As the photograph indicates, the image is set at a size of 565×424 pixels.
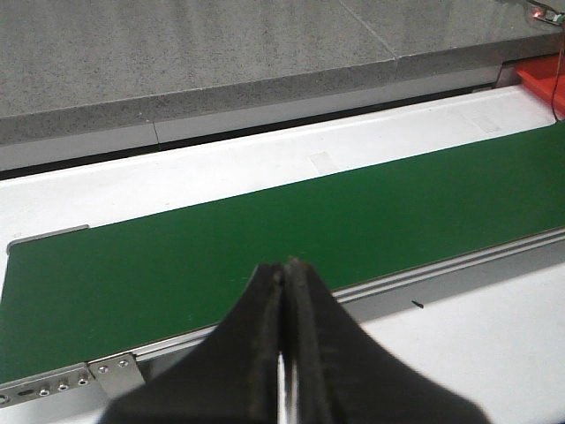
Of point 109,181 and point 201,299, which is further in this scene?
point 109,181

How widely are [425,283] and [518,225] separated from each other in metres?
0.111

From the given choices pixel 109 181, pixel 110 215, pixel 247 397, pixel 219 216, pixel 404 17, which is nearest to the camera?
pixel 247 397

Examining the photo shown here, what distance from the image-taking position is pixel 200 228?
17.64 inches

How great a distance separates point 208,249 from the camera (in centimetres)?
42.8

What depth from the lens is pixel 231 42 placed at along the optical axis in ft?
2.277

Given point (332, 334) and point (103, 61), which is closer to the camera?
point (332, 334)

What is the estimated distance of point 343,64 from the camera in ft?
2.085

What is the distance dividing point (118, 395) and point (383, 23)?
0.667m

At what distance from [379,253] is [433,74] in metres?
0.399

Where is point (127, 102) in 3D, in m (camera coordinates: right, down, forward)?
(-0.207, -0.119, 0.580)

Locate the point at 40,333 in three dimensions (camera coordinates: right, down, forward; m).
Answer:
(-0.203, 0.118, 0.365)

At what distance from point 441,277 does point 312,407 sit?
0.448m

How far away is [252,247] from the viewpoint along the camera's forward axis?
42.8cm

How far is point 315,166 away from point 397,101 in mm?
215

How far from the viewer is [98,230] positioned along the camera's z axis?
1.465ft

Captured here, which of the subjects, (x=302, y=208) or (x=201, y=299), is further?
(x=302, y=208)

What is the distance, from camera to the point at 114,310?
0.380 metres

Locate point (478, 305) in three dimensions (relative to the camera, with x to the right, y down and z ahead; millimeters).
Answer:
(203, 117, 454)

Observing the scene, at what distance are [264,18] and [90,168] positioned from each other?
39.3cm

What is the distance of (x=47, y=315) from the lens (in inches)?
14.85

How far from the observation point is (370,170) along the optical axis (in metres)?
0.507

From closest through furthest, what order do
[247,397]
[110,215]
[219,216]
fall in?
1. [247,397]
2. [219,216]
3. [110,215]
